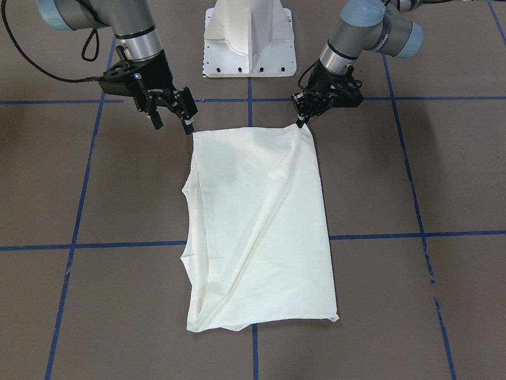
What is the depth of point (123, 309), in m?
0.761
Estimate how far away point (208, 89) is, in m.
1.011
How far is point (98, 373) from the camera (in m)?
0.707
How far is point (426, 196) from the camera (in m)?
0.900
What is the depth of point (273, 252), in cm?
81.3
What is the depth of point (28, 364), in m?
0.712
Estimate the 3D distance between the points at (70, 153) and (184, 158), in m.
0.286
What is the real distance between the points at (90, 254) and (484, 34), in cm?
128.8
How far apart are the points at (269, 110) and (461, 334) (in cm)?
70.0
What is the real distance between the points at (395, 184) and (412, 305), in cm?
29.5
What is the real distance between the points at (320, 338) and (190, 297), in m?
0.287
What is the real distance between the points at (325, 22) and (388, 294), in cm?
83.1
